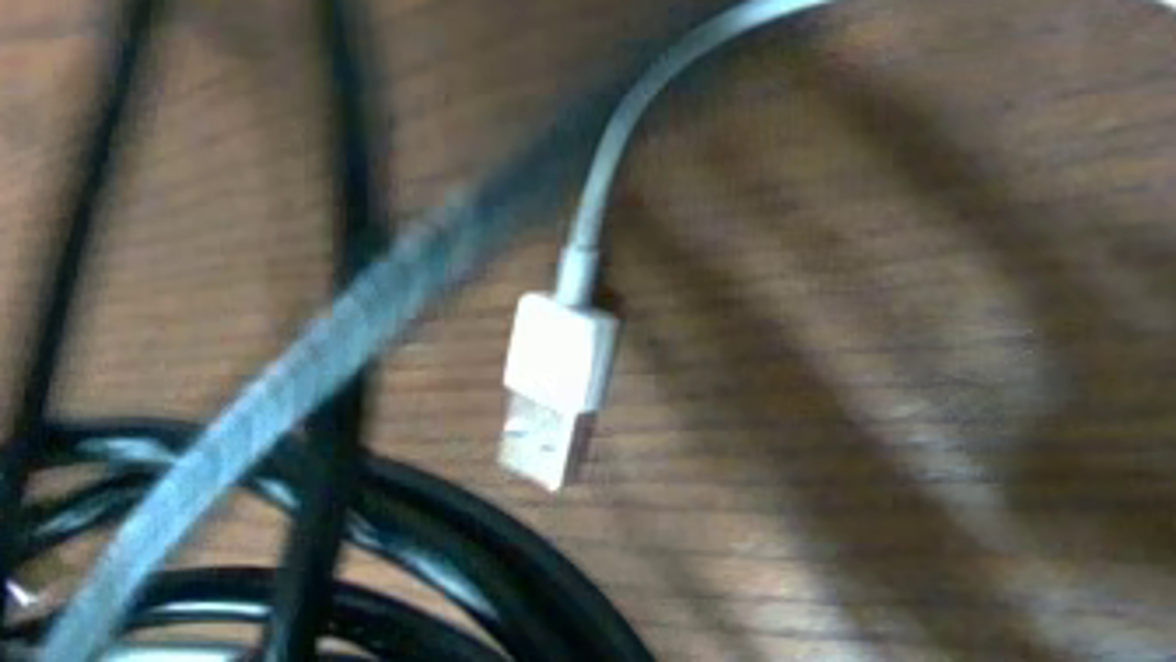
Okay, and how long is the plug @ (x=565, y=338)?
1.1 inches
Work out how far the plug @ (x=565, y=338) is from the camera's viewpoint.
6.3 inches
